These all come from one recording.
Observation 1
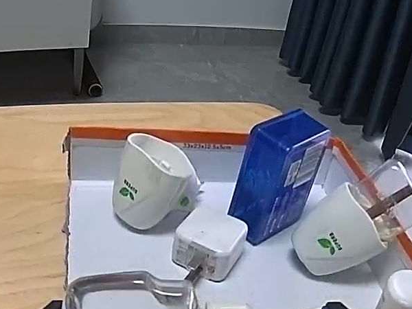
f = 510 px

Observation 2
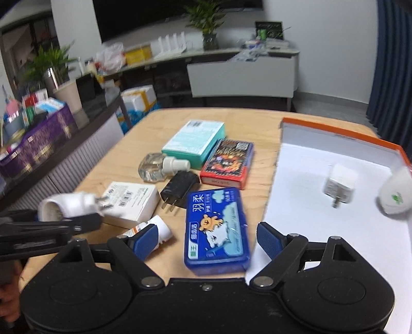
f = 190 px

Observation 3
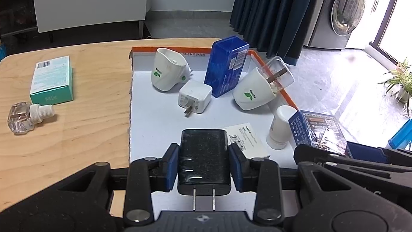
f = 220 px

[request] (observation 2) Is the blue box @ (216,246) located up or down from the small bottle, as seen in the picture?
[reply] down
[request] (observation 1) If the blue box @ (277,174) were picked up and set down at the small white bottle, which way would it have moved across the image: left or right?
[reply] right
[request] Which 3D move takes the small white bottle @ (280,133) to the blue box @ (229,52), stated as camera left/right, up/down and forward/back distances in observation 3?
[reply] left: 63 mm, up: 110 mm and forward: 37 mm
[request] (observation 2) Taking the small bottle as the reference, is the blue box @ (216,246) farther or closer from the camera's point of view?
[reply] closer
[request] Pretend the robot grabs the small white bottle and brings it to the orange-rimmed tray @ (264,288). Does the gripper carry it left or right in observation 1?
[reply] left
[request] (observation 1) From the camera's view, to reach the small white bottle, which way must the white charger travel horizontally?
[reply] right
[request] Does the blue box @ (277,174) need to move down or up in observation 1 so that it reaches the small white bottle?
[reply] down
